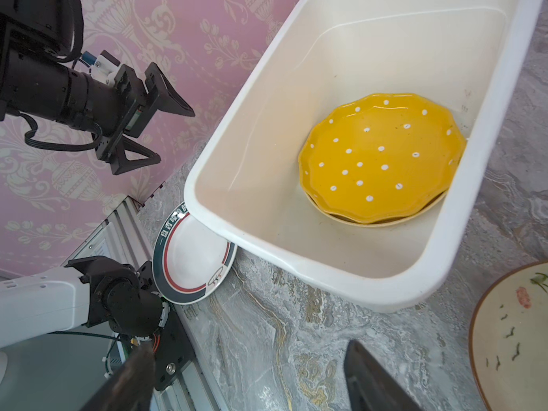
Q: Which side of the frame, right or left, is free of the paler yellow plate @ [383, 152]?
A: left
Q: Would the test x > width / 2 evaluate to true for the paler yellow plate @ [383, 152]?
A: yes
